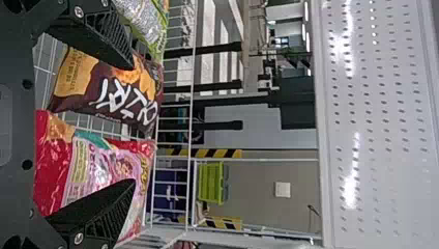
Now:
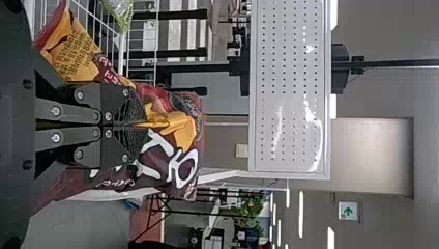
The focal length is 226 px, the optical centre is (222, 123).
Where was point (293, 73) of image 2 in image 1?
[381, 103]
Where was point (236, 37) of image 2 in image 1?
[266, 70]
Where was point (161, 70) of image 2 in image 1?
[194, 104]
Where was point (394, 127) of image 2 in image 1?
out of view
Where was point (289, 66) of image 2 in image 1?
[374, 94]
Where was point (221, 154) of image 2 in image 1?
[258, 193]
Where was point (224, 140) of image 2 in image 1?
[261, 177]
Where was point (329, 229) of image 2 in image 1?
out of view
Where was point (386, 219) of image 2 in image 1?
out of view
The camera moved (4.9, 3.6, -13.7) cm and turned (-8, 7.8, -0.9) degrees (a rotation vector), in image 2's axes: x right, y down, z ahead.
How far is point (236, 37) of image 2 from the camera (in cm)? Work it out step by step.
In image 1: (266, 70)
Lens distortion: small
With the camera's turn undone = (266, 70) rotated by (8, -7.8, 0.9) degrees = (237, 37)
Parallax in x = 237 - 236 = 1 px, too small to triangulate
Depth: about 903.0 cm
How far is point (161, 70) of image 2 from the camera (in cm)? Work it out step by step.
In image 1: (194, 104)
Lens distortion: small
With the camera's turn undone = (194, 104) rotated by (8, -7.8, 0.9) degrees = (162, 70)
Parallax in x = 162 - 161 = 1 px, too small to triangulate
Depth: about 162.9 cm
